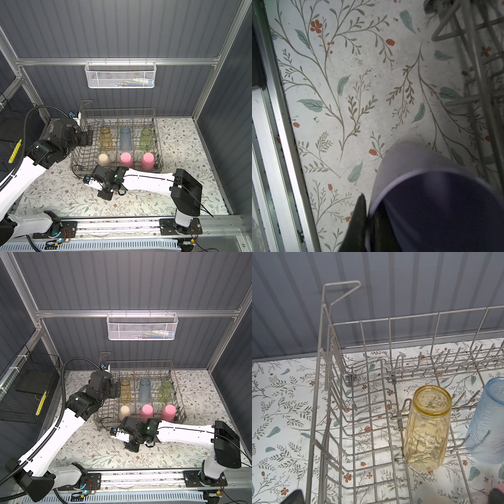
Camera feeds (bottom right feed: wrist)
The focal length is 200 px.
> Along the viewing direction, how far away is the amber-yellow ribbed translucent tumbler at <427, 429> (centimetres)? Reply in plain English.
In this image, the depth of the amber-yellow ribbed translucent tumbler at <427, 429> is roughly 30.1 cm.
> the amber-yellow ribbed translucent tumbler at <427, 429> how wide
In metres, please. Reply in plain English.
The true width of the amber-yellow ribbed translucent tumbler at <427, 429> is 0.070 m.
